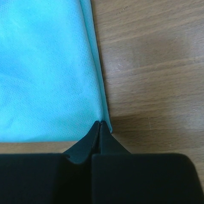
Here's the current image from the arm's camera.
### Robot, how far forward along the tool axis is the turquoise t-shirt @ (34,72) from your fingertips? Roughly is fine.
Measured along the approach axis, the fingertips are short of the turquoise t-shirt @ (34,72) by 4 centimeters.

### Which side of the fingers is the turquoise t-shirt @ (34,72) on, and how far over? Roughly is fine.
Seen from the wrist camera, the turquoise t-shirt @ (34,72) is offset from the fingertips by 6 centimeters left.

